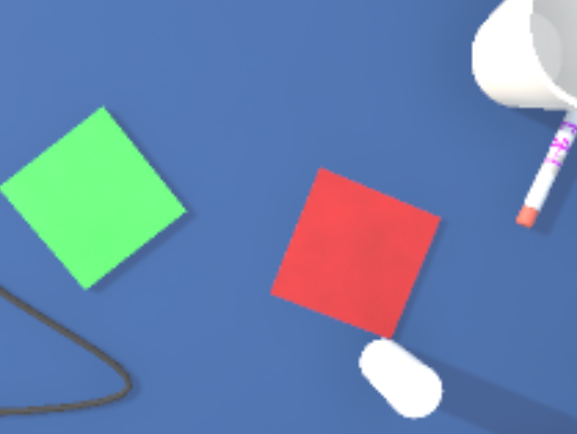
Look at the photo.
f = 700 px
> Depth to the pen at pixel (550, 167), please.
40.7 centimeters
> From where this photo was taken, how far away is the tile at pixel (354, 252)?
39.9 centimeters
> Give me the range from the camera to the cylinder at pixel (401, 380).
34.3 centimeters
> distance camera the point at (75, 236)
37.7 centimeters
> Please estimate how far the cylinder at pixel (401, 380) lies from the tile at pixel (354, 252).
8.5 centimeters
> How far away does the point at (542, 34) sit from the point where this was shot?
40.8 centimeters
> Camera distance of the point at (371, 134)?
40.1 centimeters
